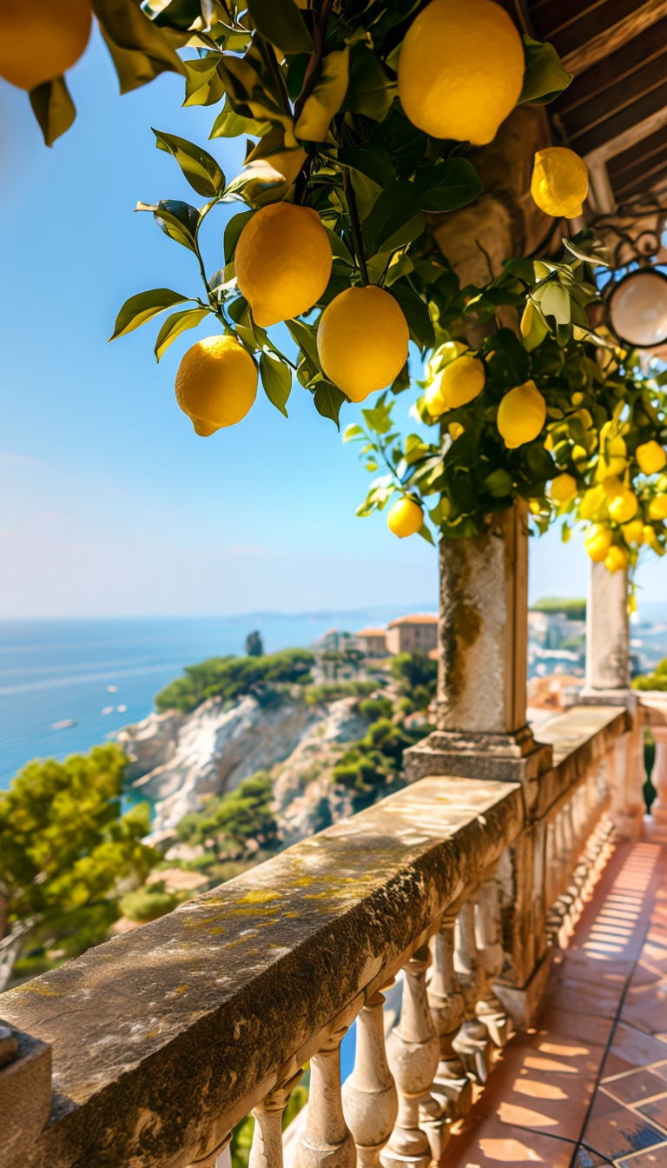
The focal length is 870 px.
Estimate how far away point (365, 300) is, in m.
0.588
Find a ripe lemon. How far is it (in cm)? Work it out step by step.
Location: (283, 262)
Opposite edges: (267, 327), (292, 203)
Size in the image = √((292 − 267)² + (327 − 203)²) = 126 px
True size ≈ 8.1 cm
Distance = focal length × true size / size in the image = 870 × 8.1 / 126 = 55.9 cm
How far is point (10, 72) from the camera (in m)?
0.464
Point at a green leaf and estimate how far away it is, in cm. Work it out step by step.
Location: (144, 308)
Opposite edges: (108, 338), (179, 292)
Size in the image = √((179 − 108)² + (338 − 292)²) = 85 px
True size ≈ 6.3 cm
Distance = focal length × true size / size in the image = 870 × 6.3 / 85 = 64.5 cm
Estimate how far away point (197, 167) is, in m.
0.636
